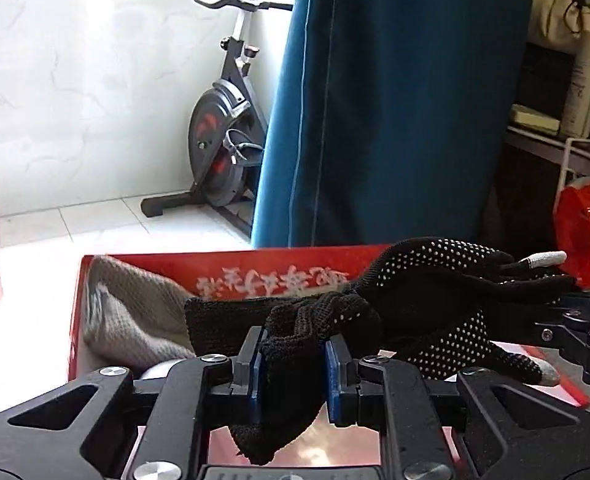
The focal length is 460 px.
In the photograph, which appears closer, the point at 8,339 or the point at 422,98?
the point at 8,339

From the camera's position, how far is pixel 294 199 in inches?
20.14

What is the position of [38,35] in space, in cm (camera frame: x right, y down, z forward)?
(-102.8, -81.0, 150.2)

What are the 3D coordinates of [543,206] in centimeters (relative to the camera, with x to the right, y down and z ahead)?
(38.6, -5.1, 63.9)

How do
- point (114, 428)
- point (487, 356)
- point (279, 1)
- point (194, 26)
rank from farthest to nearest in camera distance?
point (194, 26) > point (279, 1) > point (487, 356) > point (114, 428)

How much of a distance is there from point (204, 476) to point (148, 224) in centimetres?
186.5

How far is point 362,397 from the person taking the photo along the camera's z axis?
96mm

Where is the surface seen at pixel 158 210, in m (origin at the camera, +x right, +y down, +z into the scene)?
(-0.582, -0.124, 1.905)

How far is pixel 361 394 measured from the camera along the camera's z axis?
0.10 m

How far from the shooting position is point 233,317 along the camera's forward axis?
0.16 meters

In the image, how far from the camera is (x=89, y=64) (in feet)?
5.53

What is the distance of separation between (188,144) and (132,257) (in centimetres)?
185.2

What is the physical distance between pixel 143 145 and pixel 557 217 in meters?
1.86

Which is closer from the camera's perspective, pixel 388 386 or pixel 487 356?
pixel 388 386

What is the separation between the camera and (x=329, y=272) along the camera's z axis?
1.330 feet

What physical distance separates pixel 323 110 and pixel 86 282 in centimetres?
29.9

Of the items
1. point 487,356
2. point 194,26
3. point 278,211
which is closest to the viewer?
point 487,356

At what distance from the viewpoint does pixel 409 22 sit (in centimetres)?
45.1

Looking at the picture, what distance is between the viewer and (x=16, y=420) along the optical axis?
6.9 cm

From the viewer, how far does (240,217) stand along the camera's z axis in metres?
1.84

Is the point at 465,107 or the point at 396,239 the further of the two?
the point at 396,239

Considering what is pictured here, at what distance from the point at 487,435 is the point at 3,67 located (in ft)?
6.47

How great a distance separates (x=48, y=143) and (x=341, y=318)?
6.360ft
